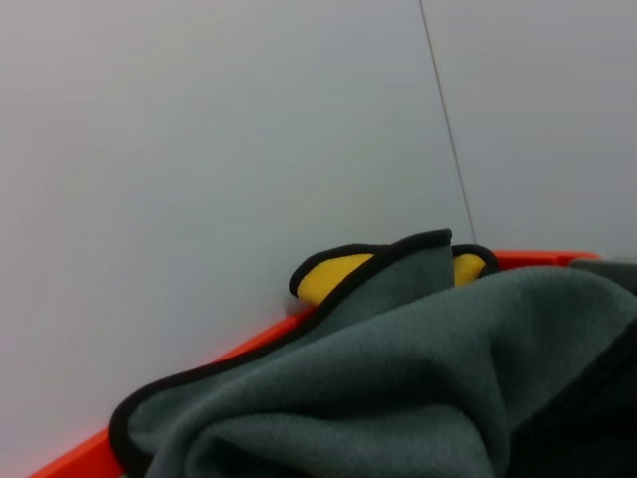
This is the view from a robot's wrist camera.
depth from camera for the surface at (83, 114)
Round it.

Close to 29 cm.

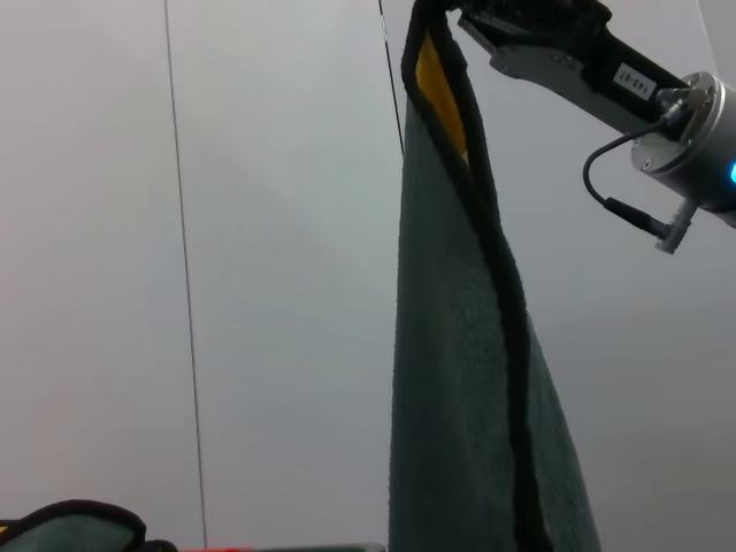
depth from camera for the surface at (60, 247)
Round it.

Close to 51 cm.

